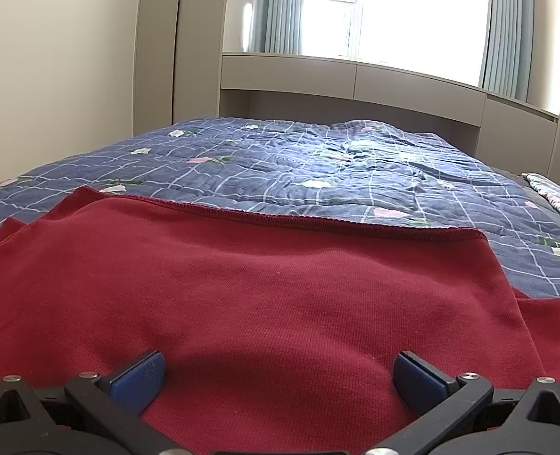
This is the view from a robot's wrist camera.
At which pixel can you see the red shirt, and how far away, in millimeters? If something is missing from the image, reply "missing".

[228, 305], 176 mm

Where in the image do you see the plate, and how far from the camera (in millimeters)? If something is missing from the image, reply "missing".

missing

